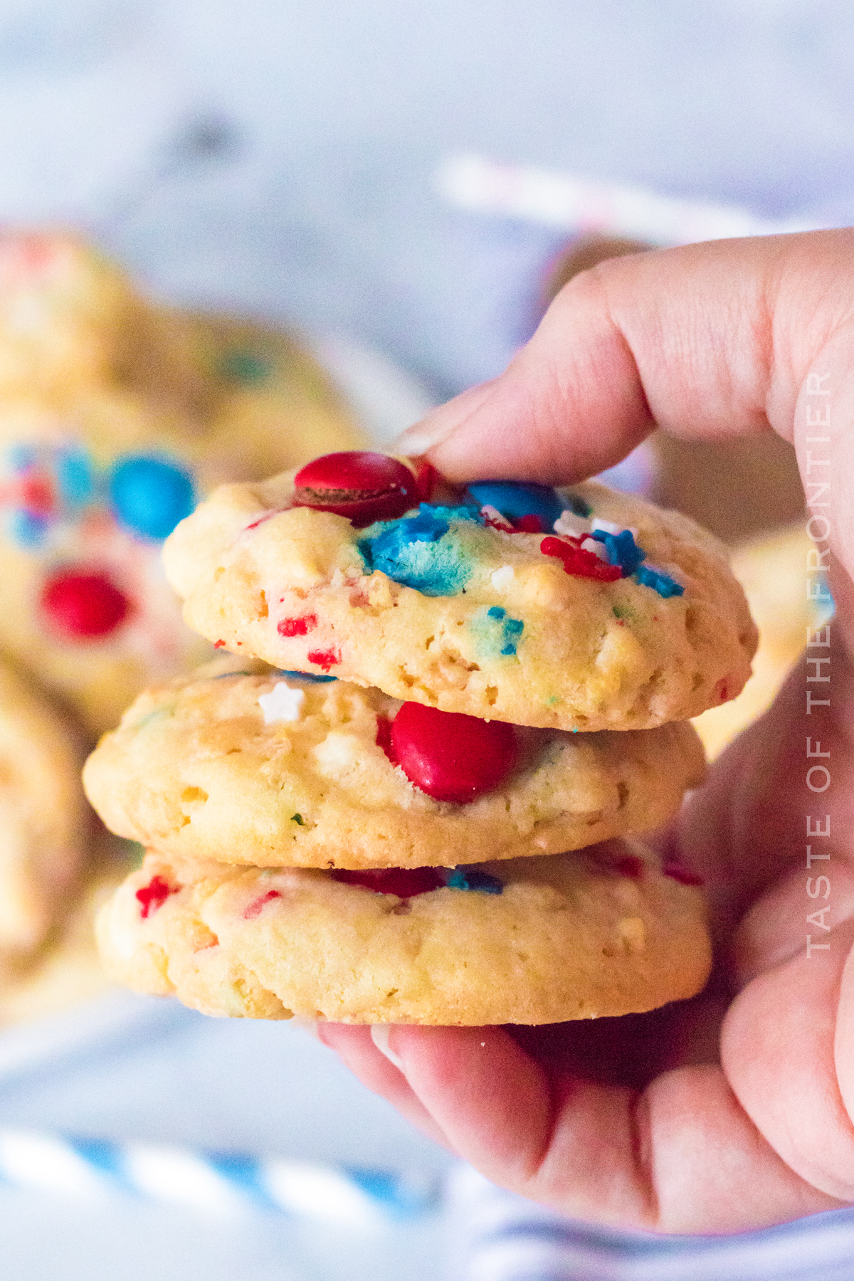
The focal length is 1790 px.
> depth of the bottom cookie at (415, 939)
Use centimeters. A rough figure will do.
19 cm
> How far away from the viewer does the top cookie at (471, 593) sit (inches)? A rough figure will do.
7 in
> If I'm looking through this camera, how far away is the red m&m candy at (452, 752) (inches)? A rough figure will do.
7 in
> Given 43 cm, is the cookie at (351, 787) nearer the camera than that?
yes
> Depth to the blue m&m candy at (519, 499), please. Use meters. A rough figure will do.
0.20 m
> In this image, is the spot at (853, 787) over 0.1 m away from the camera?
yes
